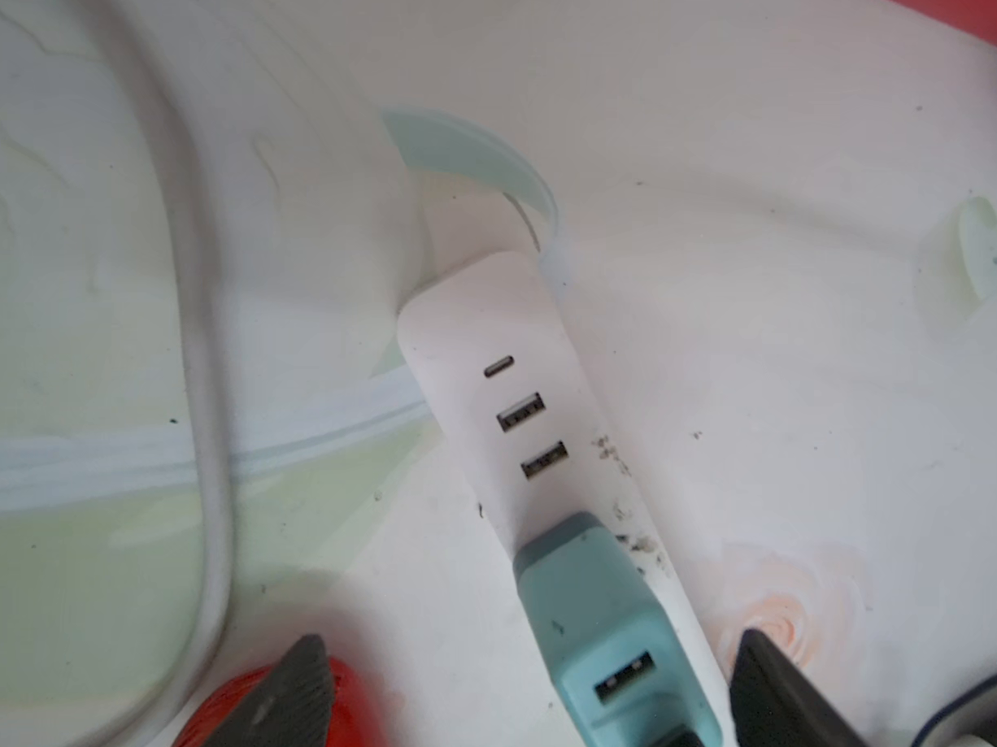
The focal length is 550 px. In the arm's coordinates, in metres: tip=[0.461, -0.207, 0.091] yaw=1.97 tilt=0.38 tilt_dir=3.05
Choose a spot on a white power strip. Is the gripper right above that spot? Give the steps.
White power strip: at (481, 331)
Going straight down, the gripper lands at: (500, 529)
Offset right in the image ~ -0.004 m
Offset up in the image ~ 0.050 m
Image right, in the arm's axes = (cos(yaw), sin(yaw)) = (cos(1.97), sin(1.97)) = (-0.389, 0.921)
Image up, in the arm's axes = (-sin(yaw), cos(yaw)) = (-0.921, -0.389)
Move = offset right * image right + offset up * image up = -0.004 * (-0.389, 0.921) + 0.050 * (-0.921, -0.389) = (-0.044, -0.023) m
Target = tip + move = (0.461, -0.207) + (-0.044, -0.023) = (0.417, -0.230) m
Distance to move = sqrt((-0.044)**2 + (-0.023)**2) = 0.050 m
Lined up (within 0.02 m)? 0.050 >= 0.02, so no
